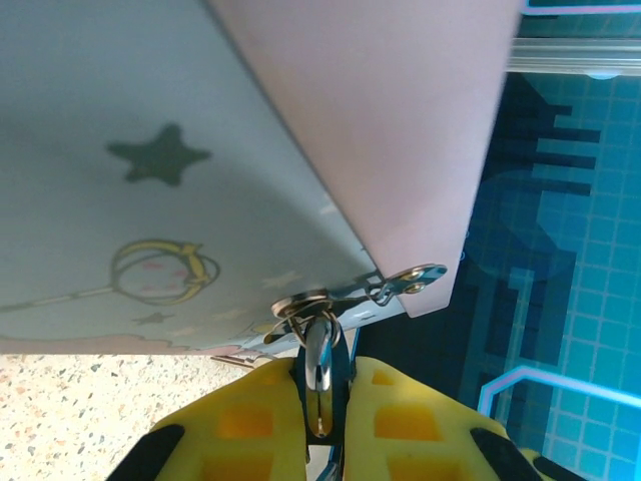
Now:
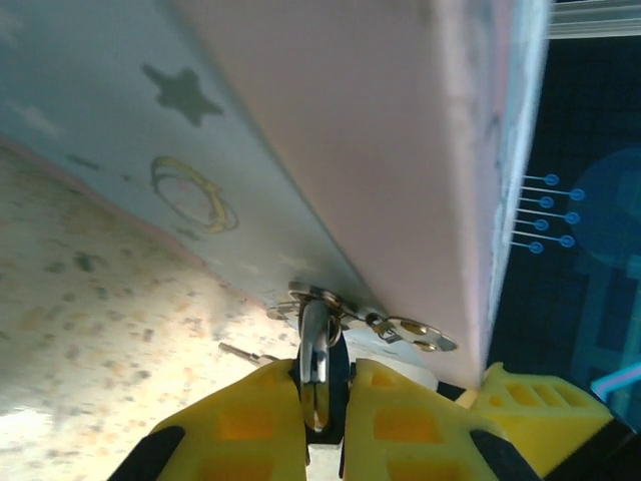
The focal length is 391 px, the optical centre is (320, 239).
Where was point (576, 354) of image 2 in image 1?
[468, 360]
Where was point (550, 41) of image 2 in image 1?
hidden
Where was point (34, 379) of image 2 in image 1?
out of view
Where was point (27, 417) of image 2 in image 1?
out of view
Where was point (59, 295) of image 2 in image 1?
out of view
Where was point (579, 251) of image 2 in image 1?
[469, 264]
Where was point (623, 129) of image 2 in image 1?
[503, 154]
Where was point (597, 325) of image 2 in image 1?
[485, 332]
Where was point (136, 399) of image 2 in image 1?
out of view
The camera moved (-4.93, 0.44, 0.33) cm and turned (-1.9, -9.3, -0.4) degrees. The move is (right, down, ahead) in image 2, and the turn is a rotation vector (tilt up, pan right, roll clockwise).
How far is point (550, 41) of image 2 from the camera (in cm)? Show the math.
Match in image 1: hidden, so can't triangulate
Depth by eye ~ 64.4 cm
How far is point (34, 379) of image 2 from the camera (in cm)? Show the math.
Match in image 1: out of view, so can't triangulate
Depth by eye ~ 8.3 cm
